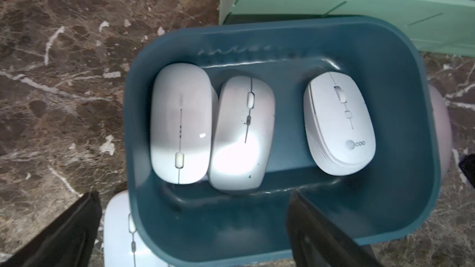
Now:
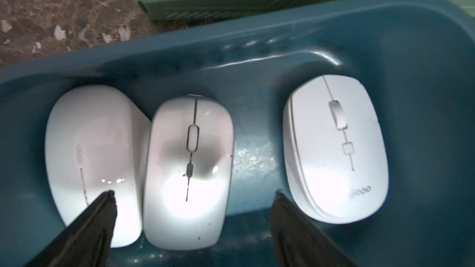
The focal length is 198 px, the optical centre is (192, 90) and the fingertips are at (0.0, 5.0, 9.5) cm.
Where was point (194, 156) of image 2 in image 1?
[251, 111]
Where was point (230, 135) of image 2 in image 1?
[273, 102]
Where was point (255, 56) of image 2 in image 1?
[285, 58]
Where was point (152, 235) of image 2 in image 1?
[215, 173]
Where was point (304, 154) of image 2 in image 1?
[320, 117]
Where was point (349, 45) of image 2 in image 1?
[343, 55]
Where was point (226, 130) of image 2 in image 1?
[271, 99]
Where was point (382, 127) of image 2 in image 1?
[368, 106]
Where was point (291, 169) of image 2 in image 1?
[311, 133]
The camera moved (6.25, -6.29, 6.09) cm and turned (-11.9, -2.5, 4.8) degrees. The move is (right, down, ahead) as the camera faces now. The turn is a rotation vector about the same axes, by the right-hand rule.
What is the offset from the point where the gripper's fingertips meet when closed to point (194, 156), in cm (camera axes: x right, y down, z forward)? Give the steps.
Same point in image 1: (251, 111)
Lens distortion: small
Without the rotation = (251, 111) rotated by (11.9, 2.5, -4.8) degrees = (261, 64)
Disparity in y = 64 - 156 = -92 px
Pixels from centre = 64 - 90 = -26 px
Depth = (focal length * move down - pixels from centre * move ahead) / disparity = (198 * (-6.29) - (-26) * 6.09) / (-92) = (-1245.42 - (-158.34)) / (-92) = -1087.08 / (-92) = 11.8 cm
Right of the camera: about 0.1 cm
Down from the camera: about 3.7 cm
Offset = (right, down, depth) - fingertips = (0.1, 3.7, 11.8) - (0.0, 5.0, 9.5) = (0.1, -1.3, 2.3) cm
Is that point where the fingertips would close? no
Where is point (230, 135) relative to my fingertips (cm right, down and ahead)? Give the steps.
Same point in image 1: (273, 102)
Lens distortion: small
Without the rotation = (273, 102) rotated by (11.9, 2.5, -4.8) degrees = (283, 53)
Disparity in y = 53 - 135 = -82 px
Pixels from centre = 53 - 90 = -37 px
Depth = (focal length * move down - pixels from centre * move ahead) / disparity = (198 * (-6.29) - (-37) * 6.09) / (-82) = (-1245.42 - (-225.33)) / (-82) = -1020.09 / (-82) = 12.4 cm
Right of the camera: about 2.4 cm
Down from the camera: about 2.6 cm
Offset = (right, down, depth) - fingertips = (2.4, 2.6, 12.4) - (0.0, 5.0, 9.5) = (2.4, -2.4, 2.9) cm
Is that point where the fingertips would close? no
